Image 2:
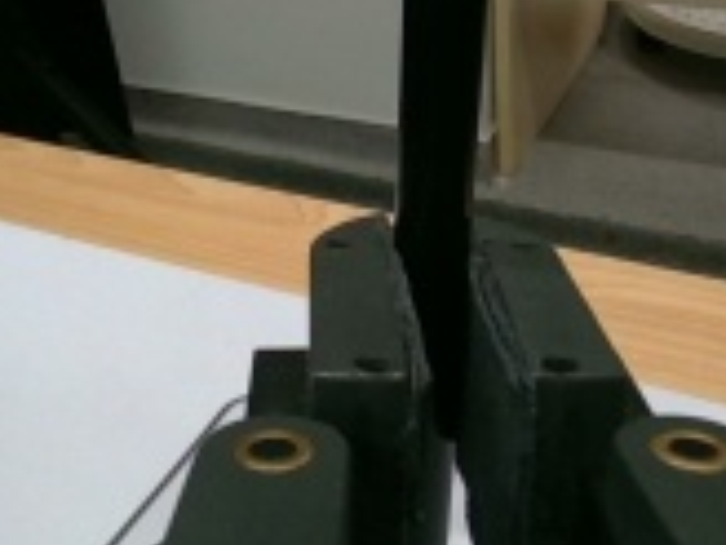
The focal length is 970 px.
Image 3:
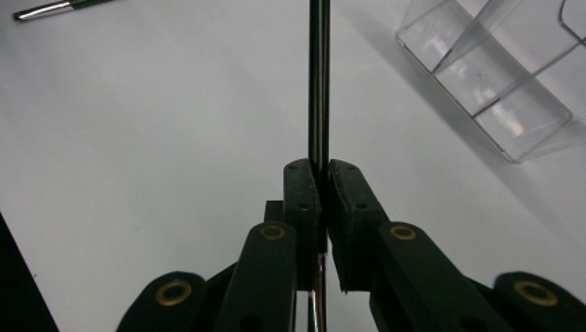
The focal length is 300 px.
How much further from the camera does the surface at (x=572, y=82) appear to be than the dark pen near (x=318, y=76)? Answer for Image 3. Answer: Depth difference is 0.2 ft.
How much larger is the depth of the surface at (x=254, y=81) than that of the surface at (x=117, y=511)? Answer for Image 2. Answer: Looks like 4.4 ft.
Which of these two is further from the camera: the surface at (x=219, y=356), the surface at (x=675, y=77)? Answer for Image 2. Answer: The surface at (x=675, y=77) is further away.
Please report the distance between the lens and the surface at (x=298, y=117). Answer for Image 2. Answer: Somewhere near 5.8 ft.
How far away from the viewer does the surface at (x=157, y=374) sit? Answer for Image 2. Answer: Approximately 1.3 ft.
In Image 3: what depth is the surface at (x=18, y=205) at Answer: Approximately 0.7 ft.
